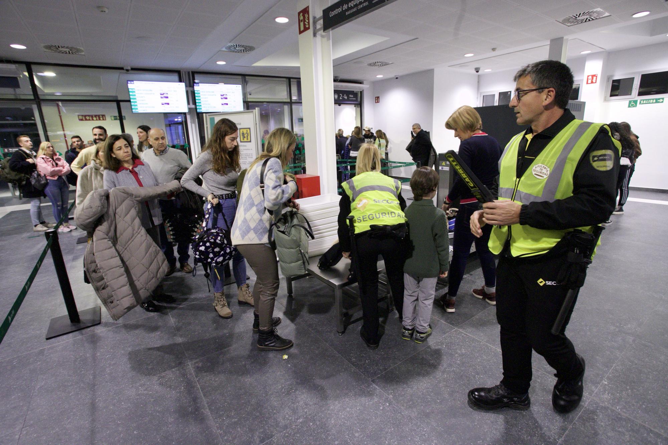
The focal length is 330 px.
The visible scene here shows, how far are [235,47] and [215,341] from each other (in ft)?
21.3

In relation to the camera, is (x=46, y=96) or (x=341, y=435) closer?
(x=341, y=435)

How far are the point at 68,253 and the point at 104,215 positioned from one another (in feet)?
9.51

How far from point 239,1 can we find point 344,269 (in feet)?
13.7

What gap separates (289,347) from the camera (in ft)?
7.86

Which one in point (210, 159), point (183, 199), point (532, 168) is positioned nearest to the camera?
point (532, 168)

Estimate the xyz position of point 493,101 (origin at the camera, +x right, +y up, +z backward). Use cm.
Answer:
(573, 435, -1173)

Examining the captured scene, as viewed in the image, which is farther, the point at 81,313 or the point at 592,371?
the point at 81,313

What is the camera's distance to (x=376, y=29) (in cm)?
602

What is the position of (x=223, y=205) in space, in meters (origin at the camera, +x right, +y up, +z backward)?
(-0.94, 0.15, -2.78)

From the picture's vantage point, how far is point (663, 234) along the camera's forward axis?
4.69 metres

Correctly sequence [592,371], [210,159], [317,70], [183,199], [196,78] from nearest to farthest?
[592,371] < [210,159] < [183,199] < [317,70] < [196,78]

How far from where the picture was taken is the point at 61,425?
1814 mm

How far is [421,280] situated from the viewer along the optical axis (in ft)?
7.67

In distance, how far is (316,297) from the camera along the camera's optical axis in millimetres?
3178

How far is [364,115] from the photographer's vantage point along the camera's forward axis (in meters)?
12.6

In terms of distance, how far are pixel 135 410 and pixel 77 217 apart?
4.47 ft

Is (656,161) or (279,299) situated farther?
(656,161)

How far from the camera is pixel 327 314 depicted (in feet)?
9.38

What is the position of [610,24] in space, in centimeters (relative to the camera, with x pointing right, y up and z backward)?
(509, 366, -601)

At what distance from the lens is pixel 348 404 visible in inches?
74.1

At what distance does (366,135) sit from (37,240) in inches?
308

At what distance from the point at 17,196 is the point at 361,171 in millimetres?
10136
